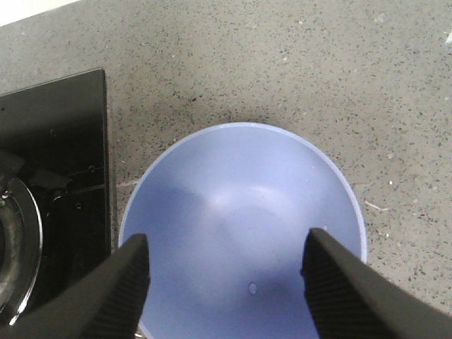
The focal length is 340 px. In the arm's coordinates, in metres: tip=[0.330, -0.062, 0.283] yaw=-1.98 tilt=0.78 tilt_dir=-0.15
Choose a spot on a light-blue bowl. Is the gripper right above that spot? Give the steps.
Light-blue bowl: at (227, 206)
Spot straight below the gripper: (282, 279)
Offset right in the picture ≈ -0.039 m
Offset up in the picture ≈ 0.058 m
Picture right, in the arm's axes = (cos(yaw), sin(yaw)) = (cos(-1.98), sin(-1.98)) = (-0.398, -0.917)
Picture up, in the arm's axes = (-sin(yaw), cos(yaw)) = (0.917, -0.398)
Move = offset right × picture right + offset up × picture up = -0.039 × (-0.398, -0.917) + 0.058 × (0.917, -0.398) = (0.069, 0.013) m
Target = tip + move = (0.330, -0.062) + (0.069, 0.013) = (0.399, -0.049) m
Distance to move = √(0.069² + 0.013²) = 0.070 m
Lined up (within 0.02 m)? 0.070 ≥ 0.02, so no
